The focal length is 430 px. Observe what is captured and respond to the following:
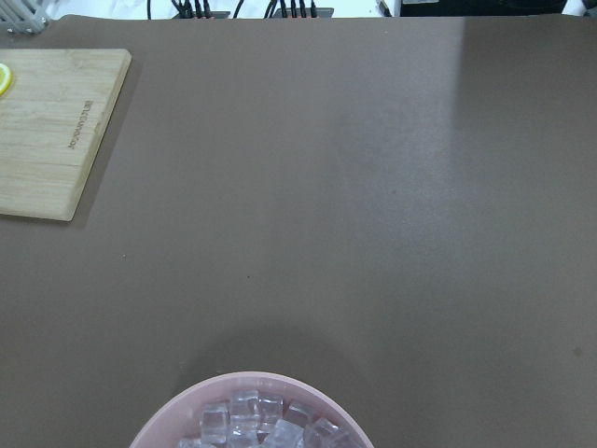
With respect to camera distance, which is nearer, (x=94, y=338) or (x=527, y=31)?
(x=94, y=338)

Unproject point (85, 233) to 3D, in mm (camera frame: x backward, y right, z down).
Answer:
(-494, -245, 13)

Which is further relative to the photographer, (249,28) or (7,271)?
(249,28)

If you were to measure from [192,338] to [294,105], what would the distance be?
0.928ft

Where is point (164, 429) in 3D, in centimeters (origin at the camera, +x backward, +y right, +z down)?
(-32.4, -10.1, 15.6)

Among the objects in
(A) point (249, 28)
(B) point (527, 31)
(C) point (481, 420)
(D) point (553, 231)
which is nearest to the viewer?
(C) point (481, 420)

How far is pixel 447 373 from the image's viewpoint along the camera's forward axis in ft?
1.24

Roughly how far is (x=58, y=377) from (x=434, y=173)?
0.44m

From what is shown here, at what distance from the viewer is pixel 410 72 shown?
497 millimetres

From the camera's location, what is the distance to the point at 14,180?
1.706 ft

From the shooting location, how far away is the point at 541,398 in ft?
1.17

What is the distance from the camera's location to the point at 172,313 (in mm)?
441

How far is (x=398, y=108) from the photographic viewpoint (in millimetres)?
482

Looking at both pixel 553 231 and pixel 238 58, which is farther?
pixel 238 58

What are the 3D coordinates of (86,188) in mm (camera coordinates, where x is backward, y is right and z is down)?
(-517, -256, -41)

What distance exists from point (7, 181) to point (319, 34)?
42.2cm

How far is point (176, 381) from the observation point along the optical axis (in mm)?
415

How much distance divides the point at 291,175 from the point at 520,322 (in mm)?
265

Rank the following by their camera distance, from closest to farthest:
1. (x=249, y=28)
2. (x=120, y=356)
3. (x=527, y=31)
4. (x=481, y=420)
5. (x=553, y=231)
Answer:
(x=481, y=420) → (x=553, y=231) → (x=120, y=356) → (x=527, y=31) → (x=249, y=28)

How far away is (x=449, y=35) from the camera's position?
50.6cm

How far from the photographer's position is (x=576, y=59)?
46.6 centimetres

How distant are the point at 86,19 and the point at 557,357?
716mm

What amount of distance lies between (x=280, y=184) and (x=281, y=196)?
15mm
